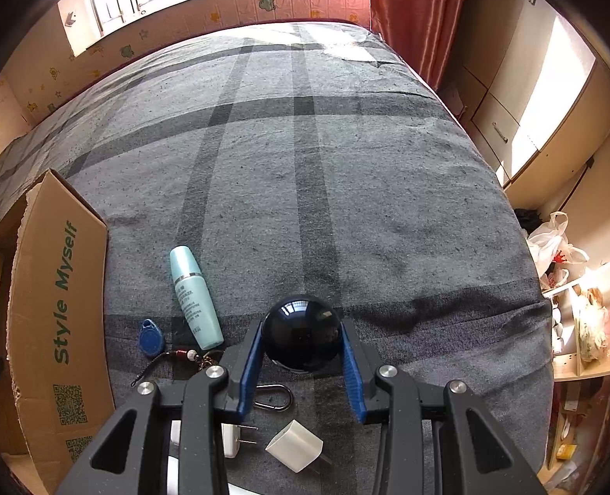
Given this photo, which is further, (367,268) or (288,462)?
(367,268)

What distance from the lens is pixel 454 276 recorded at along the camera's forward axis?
0.580 feet

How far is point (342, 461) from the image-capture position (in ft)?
0.399

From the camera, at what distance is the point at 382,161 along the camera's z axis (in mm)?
238

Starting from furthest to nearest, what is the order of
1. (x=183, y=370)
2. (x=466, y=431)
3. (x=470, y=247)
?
(x=470, y=247), (x=183, y=370), (x=466, y=431)

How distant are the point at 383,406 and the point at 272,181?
21.0 cm

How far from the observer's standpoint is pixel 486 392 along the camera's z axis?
125 mm

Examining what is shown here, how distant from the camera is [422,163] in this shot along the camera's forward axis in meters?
0.235

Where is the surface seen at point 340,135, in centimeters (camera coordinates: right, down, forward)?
(4.2, -13.2, 25.8)

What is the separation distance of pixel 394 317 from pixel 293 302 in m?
0.102

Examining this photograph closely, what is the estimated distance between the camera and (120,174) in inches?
9.71

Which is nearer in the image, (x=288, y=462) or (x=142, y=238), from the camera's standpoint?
(x=288, y=462)

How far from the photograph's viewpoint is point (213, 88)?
0.325m

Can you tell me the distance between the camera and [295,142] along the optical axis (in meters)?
0.253

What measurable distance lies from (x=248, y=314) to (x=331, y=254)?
8.1 centimetres

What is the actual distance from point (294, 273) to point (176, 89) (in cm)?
44.1

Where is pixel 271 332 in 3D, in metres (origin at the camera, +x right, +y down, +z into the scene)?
(-0.015, 0.038, 0.100)
